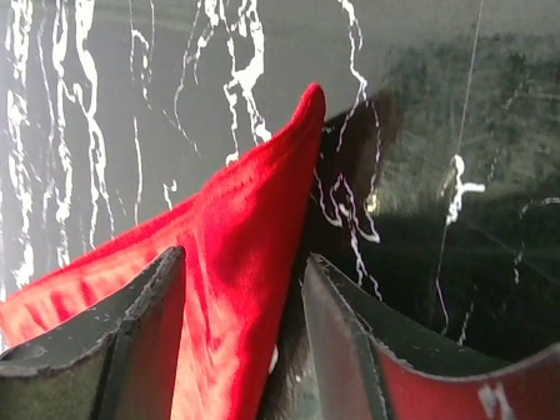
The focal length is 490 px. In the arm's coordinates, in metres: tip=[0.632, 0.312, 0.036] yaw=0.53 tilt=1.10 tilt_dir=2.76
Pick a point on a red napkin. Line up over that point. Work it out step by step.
Red napkin: at (239, 228)
Where the gripper would land: (240, 260)
Error right in the image ≈ 0.007 m
Error up in the image ≈ 0.011 m
Image right, in the arm's axes = (cos(yaw), sin(yaw)) = (cos(0.53), sin(0.53)) = (0.863, 0.506)
Image up, in the arm's axes = (-sin(yaw), cos(yaw)) = (-0.506, 0.863)
Move = error right · image right + error up · image up = 0.007 · (0.863, 0.506) + 0.011 · (-0.506, 0.863) = (0.000, 0.013) m
New position = tip + move = (0.632, 0.312) + (0.000, 0.013) = (0.632, 0.325) m
Distance to move = √(0.000² + 0.013²) = 0.013 m
Lined up already (within 0.02 m)? 0.013 < 0.02, so yes
